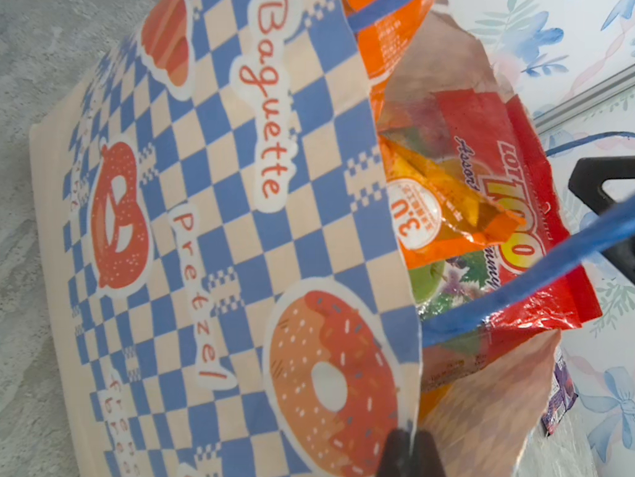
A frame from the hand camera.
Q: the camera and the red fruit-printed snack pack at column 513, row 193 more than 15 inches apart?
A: no
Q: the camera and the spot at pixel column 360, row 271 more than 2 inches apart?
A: yes
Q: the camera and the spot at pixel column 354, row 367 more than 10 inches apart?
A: no
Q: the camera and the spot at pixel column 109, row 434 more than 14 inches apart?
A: no
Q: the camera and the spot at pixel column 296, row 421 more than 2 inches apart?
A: yes
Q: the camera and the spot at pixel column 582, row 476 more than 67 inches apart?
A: no
